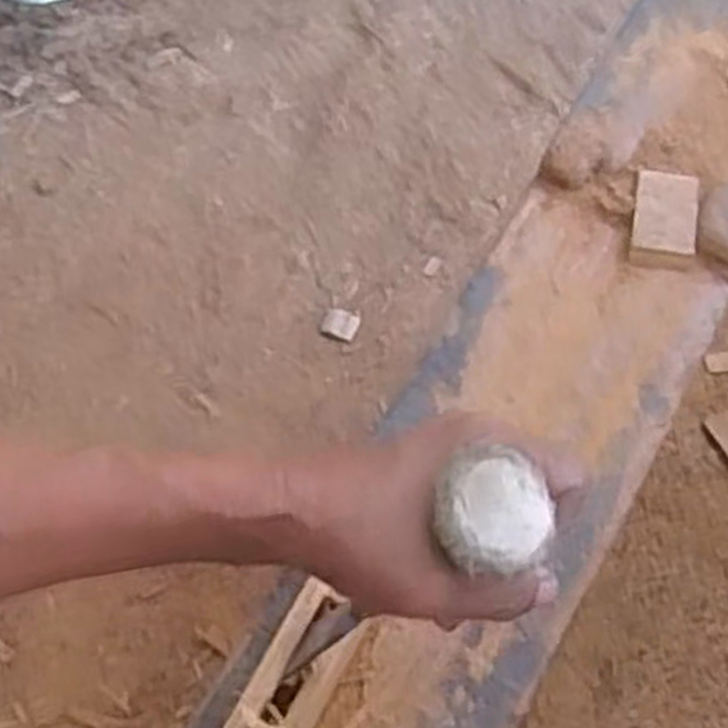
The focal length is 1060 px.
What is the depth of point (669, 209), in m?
0.818
